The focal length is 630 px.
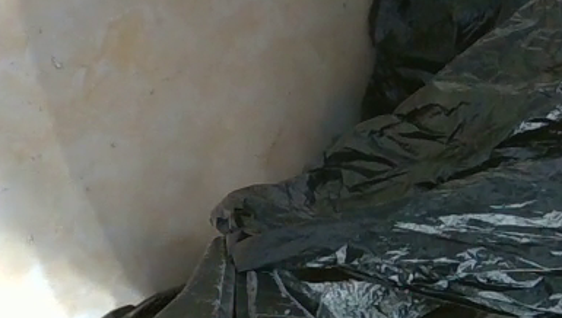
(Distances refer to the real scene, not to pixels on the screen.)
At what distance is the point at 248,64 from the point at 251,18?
23 millimetres

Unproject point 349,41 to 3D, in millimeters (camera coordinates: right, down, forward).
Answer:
(37, -64, 348)

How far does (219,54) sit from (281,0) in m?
0.042

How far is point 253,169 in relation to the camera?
1.100ft

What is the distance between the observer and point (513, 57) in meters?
0.197

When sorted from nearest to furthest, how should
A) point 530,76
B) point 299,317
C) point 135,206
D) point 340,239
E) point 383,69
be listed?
point 299,317 → point 340,239 → point 530,76 → point 135,206 → point 383,69

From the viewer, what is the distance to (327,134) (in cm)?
36.5

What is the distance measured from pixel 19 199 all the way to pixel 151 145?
0.063 m

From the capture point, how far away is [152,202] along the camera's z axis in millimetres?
296

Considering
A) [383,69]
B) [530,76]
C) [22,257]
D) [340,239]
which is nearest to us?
[340,239]

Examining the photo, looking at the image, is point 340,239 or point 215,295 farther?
point 340,239

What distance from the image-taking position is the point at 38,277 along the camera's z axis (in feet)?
0.884

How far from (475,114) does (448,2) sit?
123mm

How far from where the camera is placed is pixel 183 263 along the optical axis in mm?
326

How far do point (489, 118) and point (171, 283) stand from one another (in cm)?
19.5

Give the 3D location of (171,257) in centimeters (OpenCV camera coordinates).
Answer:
(-5.6, 5.0, 31.9)

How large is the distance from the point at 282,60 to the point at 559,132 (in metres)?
0.158

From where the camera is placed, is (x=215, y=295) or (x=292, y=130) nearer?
(x=215, y=295)

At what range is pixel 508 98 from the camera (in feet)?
0.628

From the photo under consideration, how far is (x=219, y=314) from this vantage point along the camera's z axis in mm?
98

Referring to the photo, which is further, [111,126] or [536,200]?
[111,126]

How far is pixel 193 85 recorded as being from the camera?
288 millimetres

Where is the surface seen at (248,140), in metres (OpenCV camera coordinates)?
(-0.017, -0.009, 0.326)
